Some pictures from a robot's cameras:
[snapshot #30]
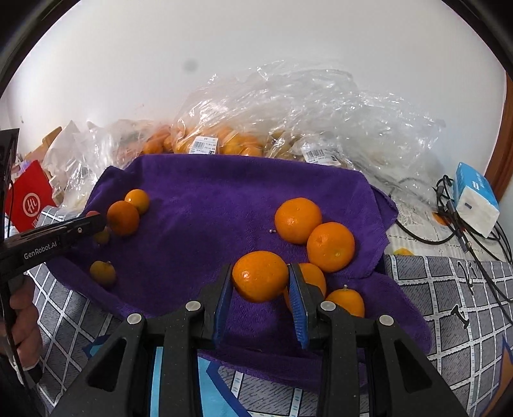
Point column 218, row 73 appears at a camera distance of 11.5in.
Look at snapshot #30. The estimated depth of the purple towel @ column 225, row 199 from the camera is 8.9in.
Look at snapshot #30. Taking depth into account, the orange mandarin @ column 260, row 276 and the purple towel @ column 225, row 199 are 5.6in apart.
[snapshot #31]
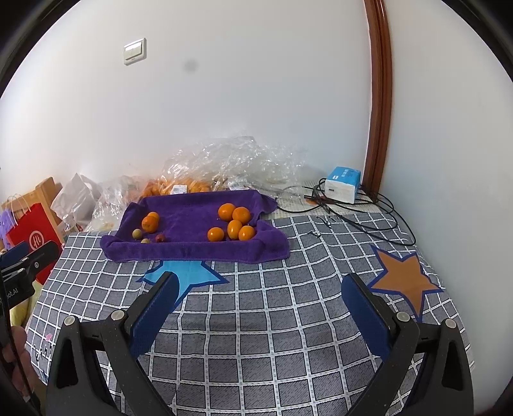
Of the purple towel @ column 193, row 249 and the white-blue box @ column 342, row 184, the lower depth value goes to the purple towel.
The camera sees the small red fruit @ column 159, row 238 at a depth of 14.7in.
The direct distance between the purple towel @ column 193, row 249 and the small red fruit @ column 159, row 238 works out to 3.7in.
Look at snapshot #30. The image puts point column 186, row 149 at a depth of 11.9in.
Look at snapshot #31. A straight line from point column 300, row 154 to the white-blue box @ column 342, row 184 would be 5.8in long.
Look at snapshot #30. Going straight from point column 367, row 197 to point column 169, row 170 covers 10.1in.
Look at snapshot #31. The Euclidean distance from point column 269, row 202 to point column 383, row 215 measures 12.2in.
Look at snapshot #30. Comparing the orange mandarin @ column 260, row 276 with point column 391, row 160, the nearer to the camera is the orange mandarin @ column 260, row 276.
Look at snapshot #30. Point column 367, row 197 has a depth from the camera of 7.1in.
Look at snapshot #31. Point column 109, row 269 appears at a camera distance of 12.4in.
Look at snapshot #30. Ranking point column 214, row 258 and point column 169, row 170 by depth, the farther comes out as point column 169, row 170.
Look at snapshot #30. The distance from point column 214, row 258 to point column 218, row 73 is 13.1in.
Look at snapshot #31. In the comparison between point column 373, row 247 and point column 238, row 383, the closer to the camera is point column 238, row 383.
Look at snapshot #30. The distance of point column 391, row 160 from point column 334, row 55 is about 7.7in.
